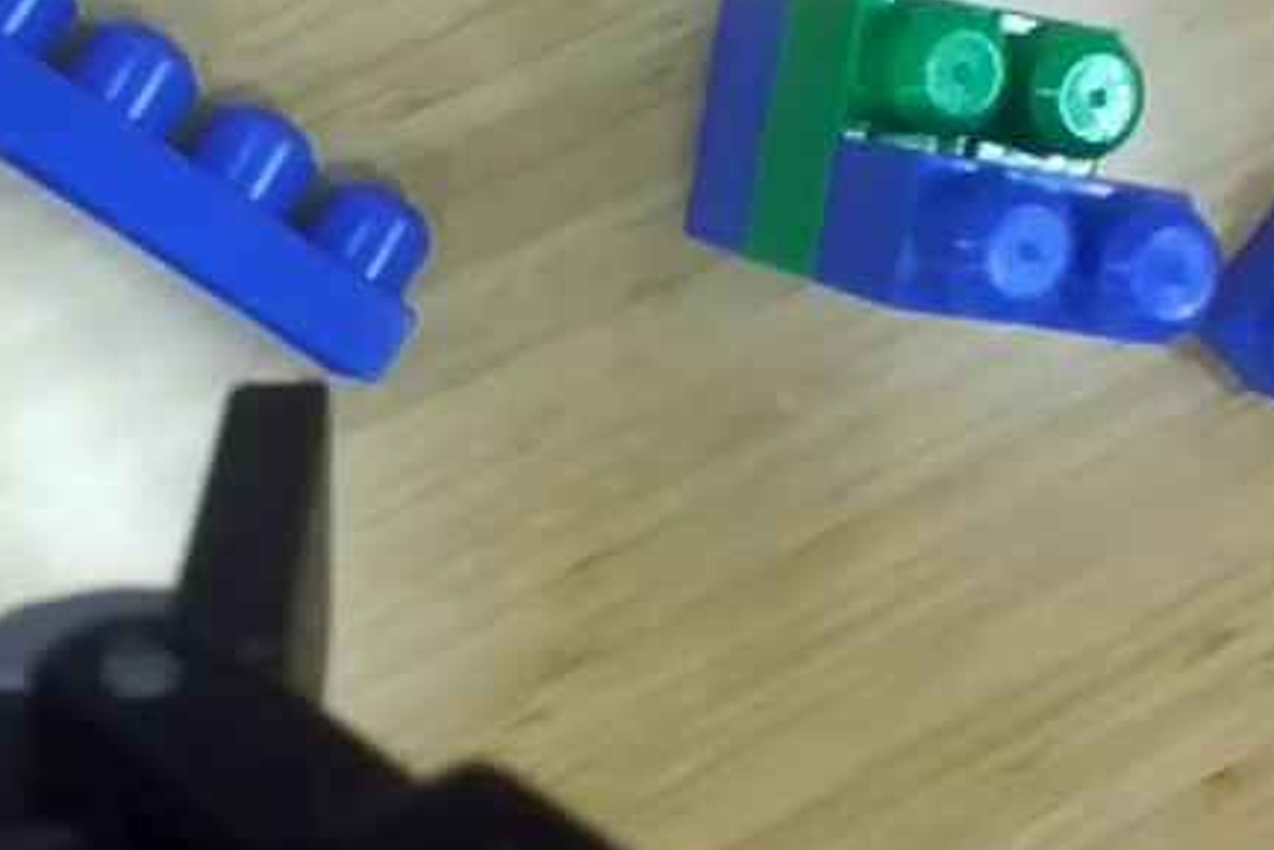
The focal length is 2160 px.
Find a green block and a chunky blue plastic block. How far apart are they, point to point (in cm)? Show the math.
Green block: at (940, 75), depth ≈ 44.0 cm
Chunky blue plastic block: at (966, 236), depth ≈ 41.6 cm
Gap in the image plane ≈ 3.3 cm
Depth gap = 44.0 - 41.6 = 2.4 cm
Total distance = √(gap in the image plane² + depth gap²) = √(3.3² + 2.4²) = 4.1 cm
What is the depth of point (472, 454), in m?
0.52
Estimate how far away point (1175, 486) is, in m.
0.57
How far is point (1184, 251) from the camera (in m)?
0.43
